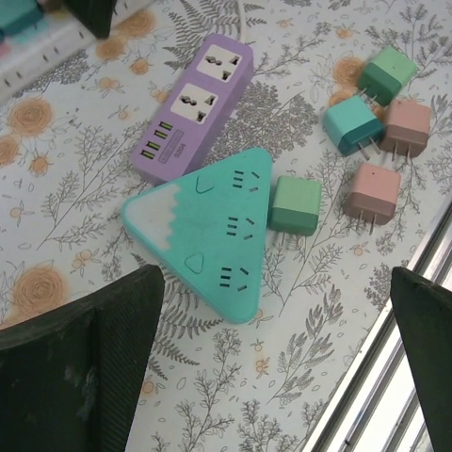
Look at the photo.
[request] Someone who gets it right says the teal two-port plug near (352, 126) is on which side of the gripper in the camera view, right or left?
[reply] right
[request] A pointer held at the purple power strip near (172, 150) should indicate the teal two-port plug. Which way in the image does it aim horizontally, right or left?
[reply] right
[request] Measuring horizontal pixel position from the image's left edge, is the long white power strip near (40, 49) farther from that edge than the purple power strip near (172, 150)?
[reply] no
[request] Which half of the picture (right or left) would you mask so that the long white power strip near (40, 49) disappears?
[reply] left
